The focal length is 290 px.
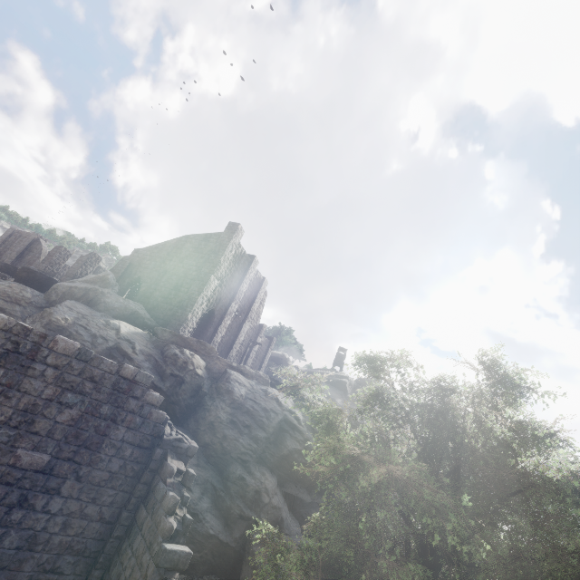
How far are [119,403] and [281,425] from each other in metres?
10.8

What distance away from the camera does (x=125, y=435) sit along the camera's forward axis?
9367mm

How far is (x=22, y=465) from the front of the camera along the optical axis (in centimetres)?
775

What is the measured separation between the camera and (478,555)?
532cm

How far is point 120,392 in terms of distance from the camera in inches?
371

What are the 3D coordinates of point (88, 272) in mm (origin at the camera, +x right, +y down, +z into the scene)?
(-21196, -1858, 30484)

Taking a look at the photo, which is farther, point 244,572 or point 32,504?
point 244,572

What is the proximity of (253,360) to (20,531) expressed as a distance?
31219 millimetres

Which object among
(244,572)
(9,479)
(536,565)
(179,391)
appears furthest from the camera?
(179,391)

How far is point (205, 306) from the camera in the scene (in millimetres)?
26500

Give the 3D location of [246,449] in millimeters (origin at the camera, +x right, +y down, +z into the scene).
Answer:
(-2424, 8821, 15992)

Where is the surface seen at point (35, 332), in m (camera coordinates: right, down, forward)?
(-7.33, 1.21, 8.36)

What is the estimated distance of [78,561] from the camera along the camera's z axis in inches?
324

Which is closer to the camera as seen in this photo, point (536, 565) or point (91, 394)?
point (536, 565)

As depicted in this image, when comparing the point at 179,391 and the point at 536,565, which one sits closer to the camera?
the point at 536,565

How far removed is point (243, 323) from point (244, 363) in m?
6.02

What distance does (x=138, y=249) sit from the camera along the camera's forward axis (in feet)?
97.8

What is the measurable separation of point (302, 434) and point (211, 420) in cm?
551

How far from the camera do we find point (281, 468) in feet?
55.5

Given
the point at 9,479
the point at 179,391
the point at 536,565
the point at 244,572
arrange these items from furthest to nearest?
the point at 179,391 → the point at 244,572 → the point at 9,479 → the point at 536,565

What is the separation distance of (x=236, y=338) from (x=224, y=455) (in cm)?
1729

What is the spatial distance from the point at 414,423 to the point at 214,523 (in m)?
11.1

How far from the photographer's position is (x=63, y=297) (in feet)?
61.6
